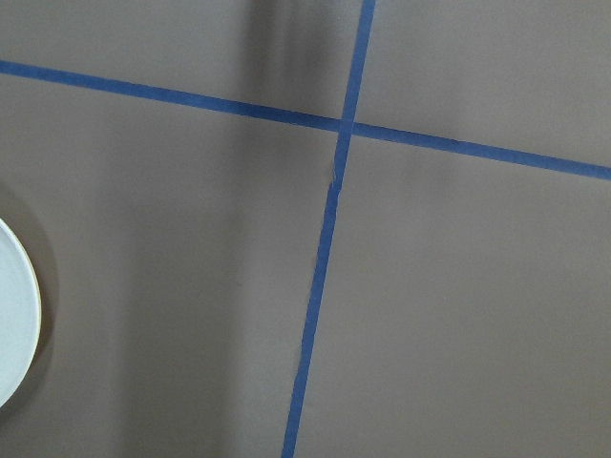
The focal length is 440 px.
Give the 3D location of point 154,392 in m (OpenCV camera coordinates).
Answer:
(-0.126, 0.136, 0.363)

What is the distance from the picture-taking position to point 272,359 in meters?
0.363

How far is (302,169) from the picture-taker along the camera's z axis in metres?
0.354

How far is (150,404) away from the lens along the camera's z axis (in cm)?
36.4

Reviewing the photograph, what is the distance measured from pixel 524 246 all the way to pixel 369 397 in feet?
0.582

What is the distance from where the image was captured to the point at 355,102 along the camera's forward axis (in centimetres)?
35.2

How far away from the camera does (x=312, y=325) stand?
0.362 m

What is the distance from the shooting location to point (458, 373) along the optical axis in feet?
1.199

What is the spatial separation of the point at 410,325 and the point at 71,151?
308mm

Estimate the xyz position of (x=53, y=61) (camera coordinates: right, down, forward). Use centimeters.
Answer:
(-19.9, -13.1, 34.7)

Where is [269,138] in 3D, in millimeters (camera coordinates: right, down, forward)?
(-30, -71, 353)

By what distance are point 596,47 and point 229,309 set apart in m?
0.363

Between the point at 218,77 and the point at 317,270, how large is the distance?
17.3 centimetres

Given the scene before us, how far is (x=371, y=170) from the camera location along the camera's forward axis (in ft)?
1.165

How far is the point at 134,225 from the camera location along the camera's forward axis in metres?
0.355

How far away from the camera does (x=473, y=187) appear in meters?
0.357

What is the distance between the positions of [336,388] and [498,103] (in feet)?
0.874

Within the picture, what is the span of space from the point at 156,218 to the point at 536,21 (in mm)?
342
